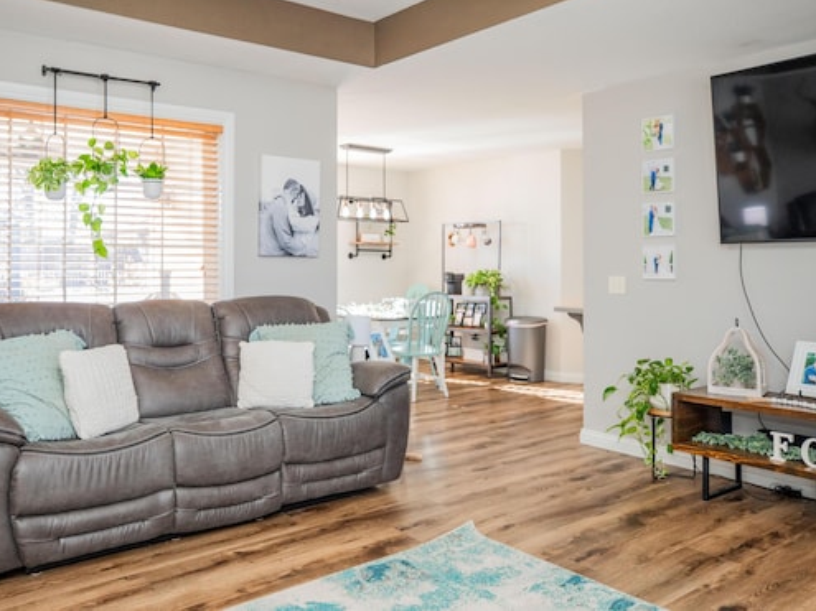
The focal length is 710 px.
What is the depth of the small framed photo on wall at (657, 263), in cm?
450.0
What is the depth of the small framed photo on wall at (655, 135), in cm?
449.2
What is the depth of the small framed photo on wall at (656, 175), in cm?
448.4
